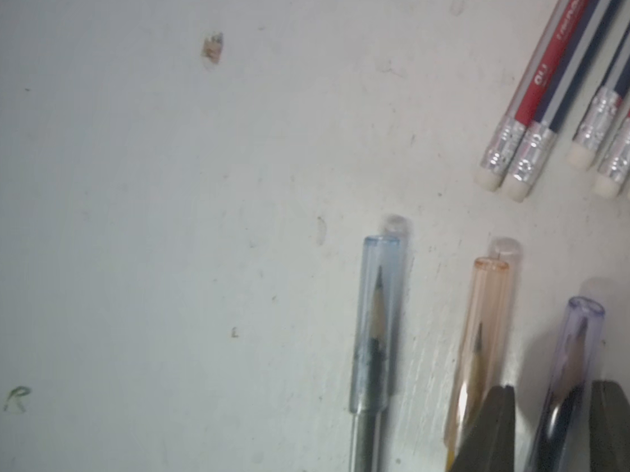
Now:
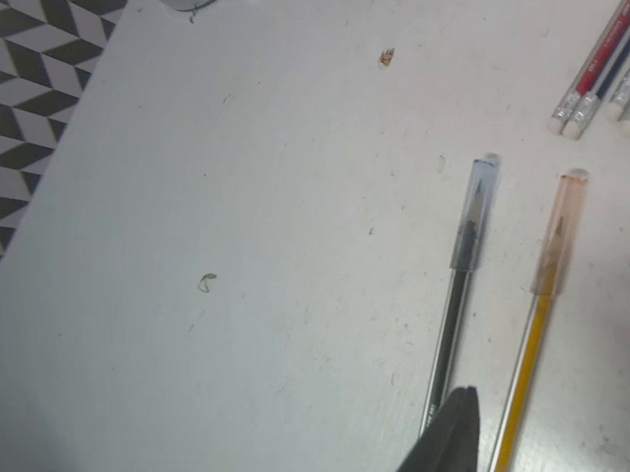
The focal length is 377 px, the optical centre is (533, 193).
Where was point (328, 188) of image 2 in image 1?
[162, 263]
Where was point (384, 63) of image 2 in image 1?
[211, 58]
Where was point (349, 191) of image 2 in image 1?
[194, 268]
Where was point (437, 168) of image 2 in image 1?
[318, 236]
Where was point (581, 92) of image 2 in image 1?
[525, 122]
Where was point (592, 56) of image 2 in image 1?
[539, 51]
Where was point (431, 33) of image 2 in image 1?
[280, 1]
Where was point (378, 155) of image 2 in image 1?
[228, 211]
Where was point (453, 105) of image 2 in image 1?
[330, 131]
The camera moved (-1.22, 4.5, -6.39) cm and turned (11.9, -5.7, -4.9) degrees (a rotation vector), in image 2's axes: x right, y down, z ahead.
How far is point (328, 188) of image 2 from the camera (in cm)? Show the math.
Match in image 1: (162, 263)
Lens distortion: small
Without the rotation = (162, 263) rotated by (-11.9, 5.7, 4.9) degrees = (206, 308)
Parallax in x = 206 − 328 = -122 px
Pixels from centre = 206 − 533 = -327 px
Depth = (focal length × move right − pixels from centre × move ahead) ÷ parallax = (377 × (-1.22) − (-327) × (-6.39)) ÷ (-122) = (-459.94 − 2089.53) ÷ (-122) = -2549.47 ÷ (-122) = 20.9 cm
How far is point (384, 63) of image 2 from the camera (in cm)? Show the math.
Match in image 1: (211, 58)
Lens distortion: small, but non-square pixels can throw off triangulation
Estimated depth ≈ 22.0 cm
